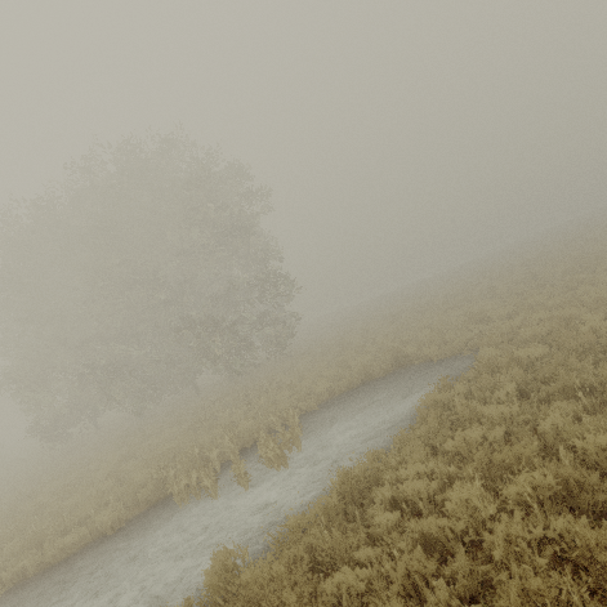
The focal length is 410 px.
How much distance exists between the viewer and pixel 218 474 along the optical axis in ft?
35.6

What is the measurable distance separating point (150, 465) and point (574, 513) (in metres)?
12.4

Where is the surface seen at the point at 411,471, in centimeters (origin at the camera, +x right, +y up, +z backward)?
(170, -269, -686)

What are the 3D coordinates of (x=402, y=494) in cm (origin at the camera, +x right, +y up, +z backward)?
(153, -300, -674)

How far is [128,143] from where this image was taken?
78.4ft

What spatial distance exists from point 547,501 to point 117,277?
22618 millimetres

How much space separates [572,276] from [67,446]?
98.4ft

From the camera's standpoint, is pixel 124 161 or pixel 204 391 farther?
pixel 204 391

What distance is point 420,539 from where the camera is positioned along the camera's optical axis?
5.59 m

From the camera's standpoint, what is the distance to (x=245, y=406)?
55.9ft

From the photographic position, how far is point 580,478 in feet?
16.7

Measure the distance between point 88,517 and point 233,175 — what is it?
796 inches

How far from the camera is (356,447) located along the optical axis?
10.2m

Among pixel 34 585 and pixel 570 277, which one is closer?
pixel 34 585

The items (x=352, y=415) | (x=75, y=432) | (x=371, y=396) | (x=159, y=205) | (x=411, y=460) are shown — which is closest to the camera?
(x=411, y=460)

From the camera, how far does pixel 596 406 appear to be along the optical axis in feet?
24.7

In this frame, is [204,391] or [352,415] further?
[204,391]

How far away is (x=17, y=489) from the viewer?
20.4 meters

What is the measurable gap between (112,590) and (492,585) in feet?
22.9

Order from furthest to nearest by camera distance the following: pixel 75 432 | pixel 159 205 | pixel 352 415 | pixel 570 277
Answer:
pixel 75 432 > pixel 159 205 > pixel 570 277 > pixel 352 415

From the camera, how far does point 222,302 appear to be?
2509cm

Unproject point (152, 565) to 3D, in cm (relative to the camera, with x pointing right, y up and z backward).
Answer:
(-308, -527, -825)
